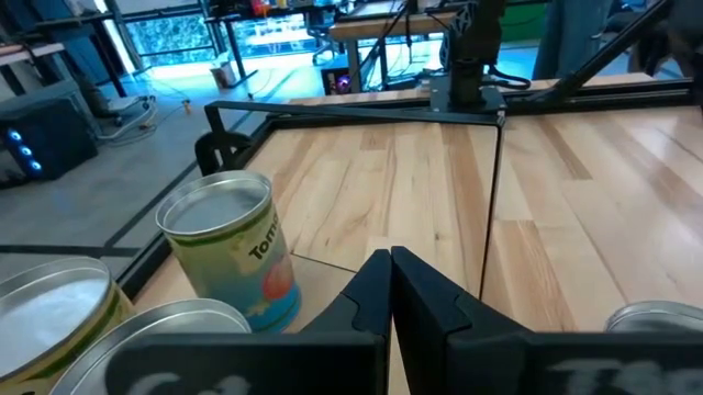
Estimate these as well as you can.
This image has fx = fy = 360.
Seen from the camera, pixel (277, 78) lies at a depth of 397 centimeters.
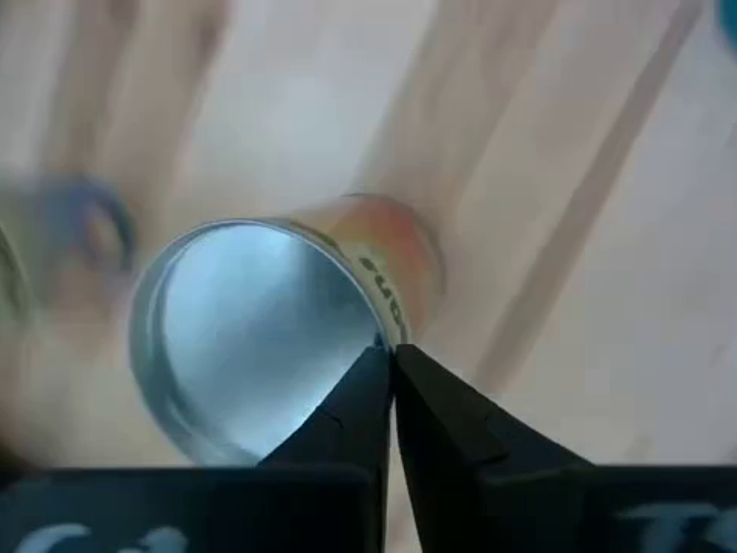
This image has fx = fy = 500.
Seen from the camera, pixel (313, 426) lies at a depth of 7 centimeters.
